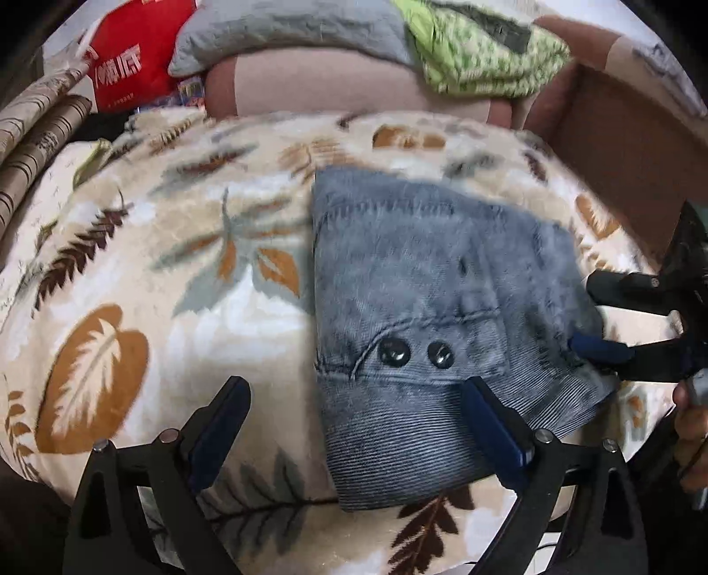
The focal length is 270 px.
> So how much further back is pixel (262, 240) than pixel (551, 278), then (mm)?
49 millimetres
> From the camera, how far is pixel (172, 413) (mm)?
121 millimetres
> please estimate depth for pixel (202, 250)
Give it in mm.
197 millimetres
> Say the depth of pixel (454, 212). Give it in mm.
165 millimetres
